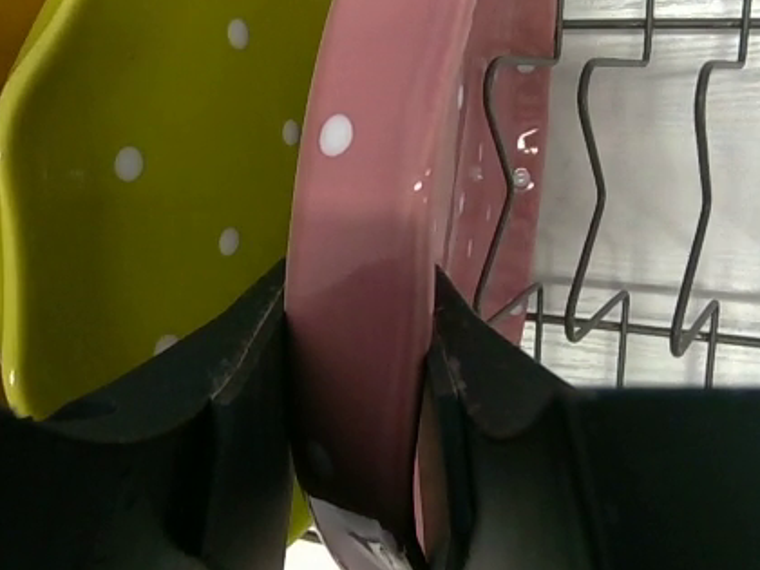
Since the pink plate seen at column 422, row 165 won't move, the yellow-green plate seen at column 160, row 147 must go to the right in the image to meet it.
In the image, the sideways direction away from the rack seen at column 721, row 113 for the gripper is left.
Pushing the rack seen at column 721, row 113 to the pink plate seen at column 422, row 165 moves it, in depth from the camera, closer
With the rack seen at column 721, row 113 as reference, camera depth of the yellow-green plate seen at column 160, row 147: closer.
